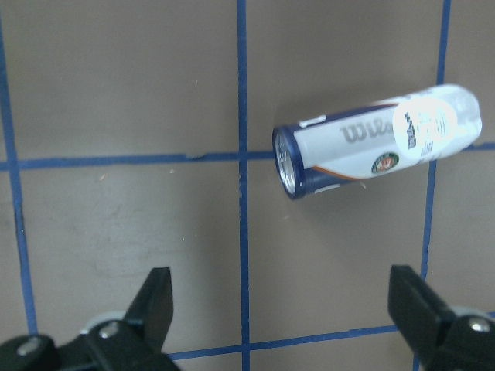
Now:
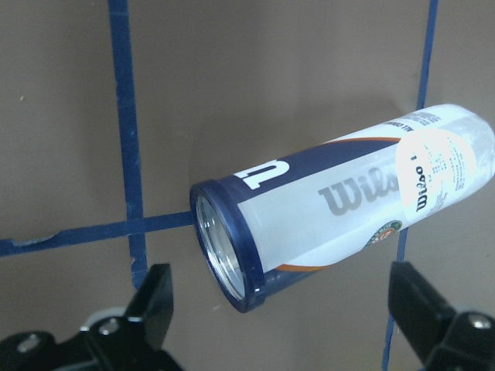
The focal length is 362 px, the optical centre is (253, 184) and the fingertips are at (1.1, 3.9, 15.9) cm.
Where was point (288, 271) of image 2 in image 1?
[319, 173]
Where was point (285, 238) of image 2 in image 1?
[317, 152]
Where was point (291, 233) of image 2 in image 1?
[321, 149]
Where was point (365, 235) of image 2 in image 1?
[369, 158]
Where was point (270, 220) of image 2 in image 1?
[310, 142]
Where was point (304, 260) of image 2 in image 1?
[328, 166]
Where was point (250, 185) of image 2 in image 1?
[302, 126]
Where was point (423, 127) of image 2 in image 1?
[420, 97]
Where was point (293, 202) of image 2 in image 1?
[324, 134]
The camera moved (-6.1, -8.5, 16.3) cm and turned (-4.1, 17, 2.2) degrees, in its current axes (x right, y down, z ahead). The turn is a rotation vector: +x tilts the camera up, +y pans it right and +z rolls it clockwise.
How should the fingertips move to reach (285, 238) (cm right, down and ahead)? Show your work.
Match in image 1: (317, 152)
Lens distortion: small
With the camera's turn undone = (317, 152) rotated by (4.1, -17, -2.2) degrees = (207, 125)
Parallax in y = 125 - 238 = -113 px
Pixels from centre = 125 - 184 = -59 px
Depth = (focal length * move down - pixels from centre * move ahead) / parallax = (362 * (-8.5) - (-59) * 16.3) / (-113) = (-3077 - (-961.7)) / (-113) = -2115.3 / (-113) = 18.7 cm
Right of the camera = (x - centre x) * depth / focal length = (285 - 253) * 18.7 / 362 = 1.7 cm
Down from the camera = (y - centre y) * depth / focal length = (238 - 184) * 18.7 / 362 = 2.8 cm
From the fingertips = (right, down, depth) - fingertips = (1.7, 2.8, 18.7) - (1.1, 3.9, 15.9) = (0.6, -1.1, 2.8) cm
Between the fingers? no
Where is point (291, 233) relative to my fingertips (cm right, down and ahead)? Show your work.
Match in image 1: (321, 149)
Lens distortion: small
With the camera's turn undone = (321, 149) rotated by (4.1, -17, -2.2) degrees = (211, 122)
Parallax in y = 122 - 233 = -111 px
Pixels from centre = 122 - 184 = -62 px
Depth = (focal length * move down - pixels from centre * move ahead) / parallax = (362 * (-8.5) - (-62) * 16.3) / (-111) = (-3077 - (-1010.6)) / (-111) = -2066.4 / (-111) = 18.6 cm
Right of the camera = (x - centre x) * depth / focal length = (291 - 253) * 18.6 / 362 = 2.0 cm
Down from the camera = (y - centre y) * depth / focal length = (233 - 184) * 18.6 / 362 = 2.5 cm
From the fingertips = (right, down, depth) - fingertips = (2.0, 2.5, 18.6) - (1.1, 3.9, 15.9) = (0.9, -1.4, 2.7) cm
Between the fingers? no
